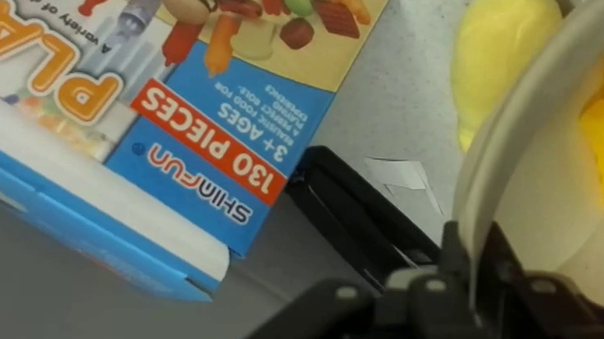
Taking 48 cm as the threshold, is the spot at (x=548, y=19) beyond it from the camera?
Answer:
nope
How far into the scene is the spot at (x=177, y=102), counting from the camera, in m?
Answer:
0.242 m
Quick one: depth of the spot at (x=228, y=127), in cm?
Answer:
24.9 cm
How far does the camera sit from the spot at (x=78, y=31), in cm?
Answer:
23.0 cm
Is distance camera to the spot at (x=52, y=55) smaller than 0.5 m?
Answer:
yep
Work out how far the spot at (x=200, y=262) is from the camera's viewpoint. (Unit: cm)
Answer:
23.2 cm
